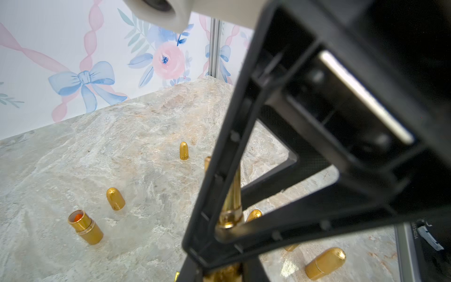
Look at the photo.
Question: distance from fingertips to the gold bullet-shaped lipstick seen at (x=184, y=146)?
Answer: Approximately 10.3in.

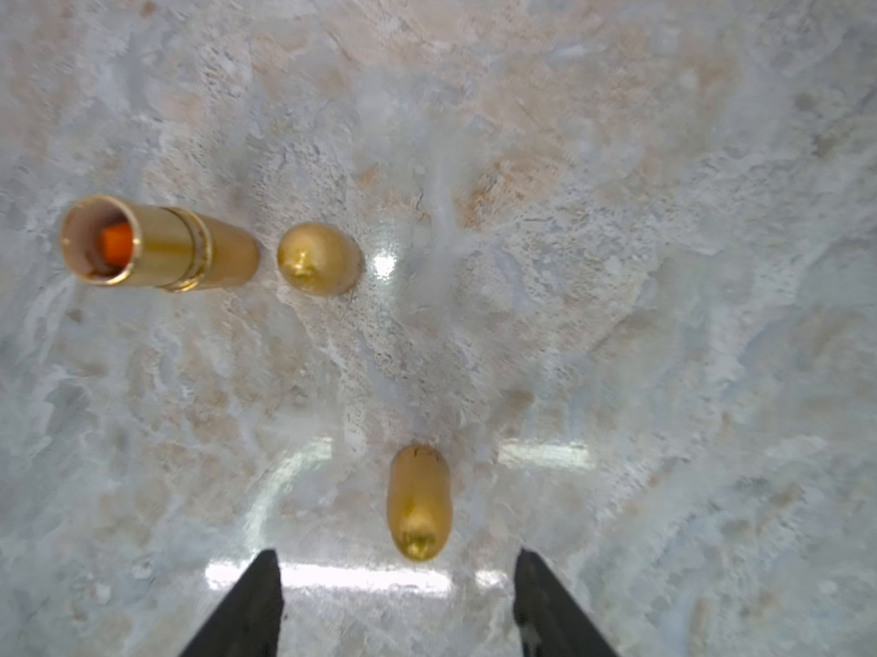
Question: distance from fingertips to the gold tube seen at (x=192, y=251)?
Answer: Approximately 3.2in.

